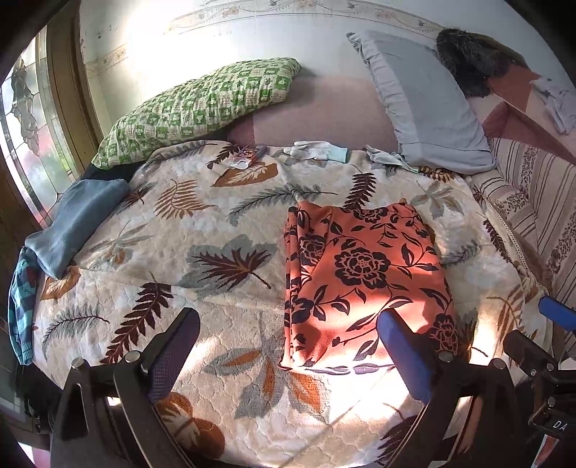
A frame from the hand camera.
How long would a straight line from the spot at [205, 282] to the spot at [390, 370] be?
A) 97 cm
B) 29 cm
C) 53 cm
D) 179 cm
B) 29 cm
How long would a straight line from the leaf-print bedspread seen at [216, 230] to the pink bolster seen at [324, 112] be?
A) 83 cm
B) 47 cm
B) 47 cm
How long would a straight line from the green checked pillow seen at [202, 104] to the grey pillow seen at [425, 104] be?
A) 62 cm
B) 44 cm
A) 62 cm
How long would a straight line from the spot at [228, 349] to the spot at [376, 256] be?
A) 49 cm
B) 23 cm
B) 23 cm
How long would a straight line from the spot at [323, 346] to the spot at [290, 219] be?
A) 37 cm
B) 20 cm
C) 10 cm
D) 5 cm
B) 20 cm
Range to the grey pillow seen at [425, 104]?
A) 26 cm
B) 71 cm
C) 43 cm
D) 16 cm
C) 43 cm
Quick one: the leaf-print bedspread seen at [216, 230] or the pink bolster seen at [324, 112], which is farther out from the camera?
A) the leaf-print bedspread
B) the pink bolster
B) the pink bolster
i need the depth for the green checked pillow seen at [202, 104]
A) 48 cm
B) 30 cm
A) 48 cm
